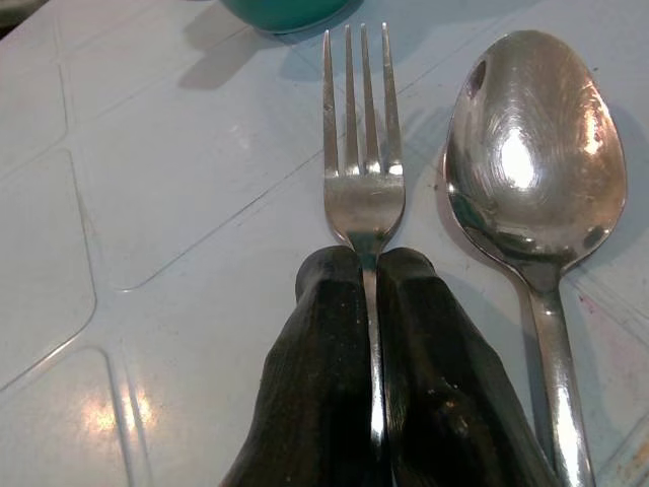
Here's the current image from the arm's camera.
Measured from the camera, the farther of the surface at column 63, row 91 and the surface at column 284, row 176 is the surface at column 63, row 91.
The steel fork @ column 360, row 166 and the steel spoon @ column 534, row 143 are 47 millimeters apart.
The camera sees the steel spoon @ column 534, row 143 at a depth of 101 millimeters.
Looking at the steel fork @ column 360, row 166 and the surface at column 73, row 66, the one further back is the surface at column 73, row 66.
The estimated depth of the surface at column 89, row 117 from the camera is 182 millimeters.
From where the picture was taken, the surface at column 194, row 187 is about 137 millimeters away.
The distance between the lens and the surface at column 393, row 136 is 124 millimeters.
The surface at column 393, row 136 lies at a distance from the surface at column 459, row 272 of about 48 millimeters.
